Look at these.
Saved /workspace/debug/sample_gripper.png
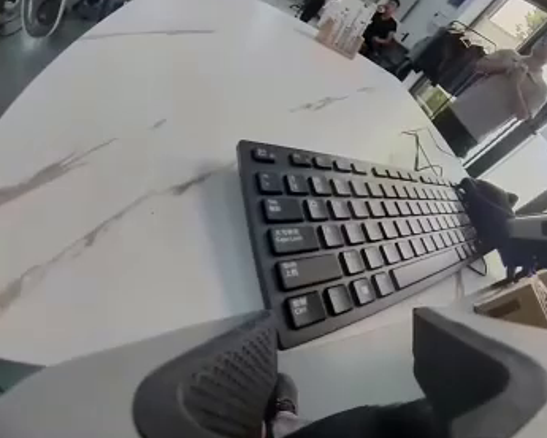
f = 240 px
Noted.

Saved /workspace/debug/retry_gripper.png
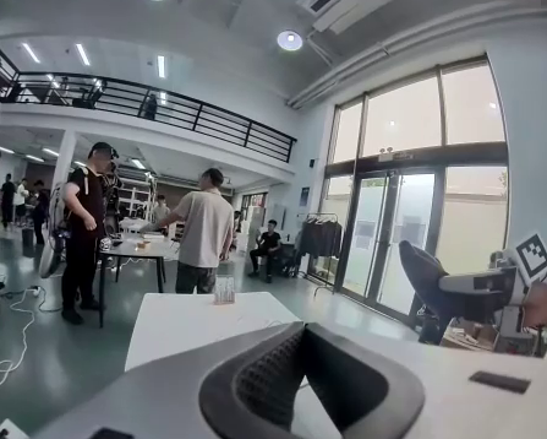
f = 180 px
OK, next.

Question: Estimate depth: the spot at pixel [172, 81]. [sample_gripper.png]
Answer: That's 19.7 centimetres.

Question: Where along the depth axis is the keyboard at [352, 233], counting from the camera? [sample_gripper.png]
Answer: Roughly 15.3 centimetres.

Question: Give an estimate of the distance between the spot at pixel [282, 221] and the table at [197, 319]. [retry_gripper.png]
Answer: My estimate is 438.2 centimetres.

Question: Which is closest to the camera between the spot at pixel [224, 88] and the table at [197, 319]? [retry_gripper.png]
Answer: That's the table at [197, 319].

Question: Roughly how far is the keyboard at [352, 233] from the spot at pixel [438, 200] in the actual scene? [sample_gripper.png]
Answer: They're about 16.7 centimetres apart.

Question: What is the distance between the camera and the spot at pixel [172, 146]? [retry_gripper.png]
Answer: It's about 361.5 centimetres away.

